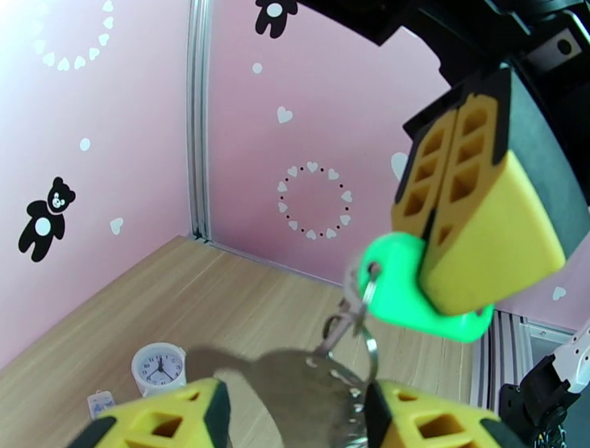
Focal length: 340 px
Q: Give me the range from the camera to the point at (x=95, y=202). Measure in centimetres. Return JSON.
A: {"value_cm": 55.1}
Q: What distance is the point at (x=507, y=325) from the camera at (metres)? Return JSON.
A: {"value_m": 0.560}
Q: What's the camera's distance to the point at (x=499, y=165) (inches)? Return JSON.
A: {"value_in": 2.6}
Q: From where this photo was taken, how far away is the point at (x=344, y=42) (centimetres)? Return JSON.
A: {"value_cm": 55.6}
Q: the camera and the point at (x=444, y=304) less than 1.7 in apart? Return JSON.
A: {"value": false}
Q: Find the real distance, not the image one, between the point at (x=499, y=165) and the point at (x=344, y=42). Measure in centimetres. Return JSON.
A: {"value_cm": 59.0}
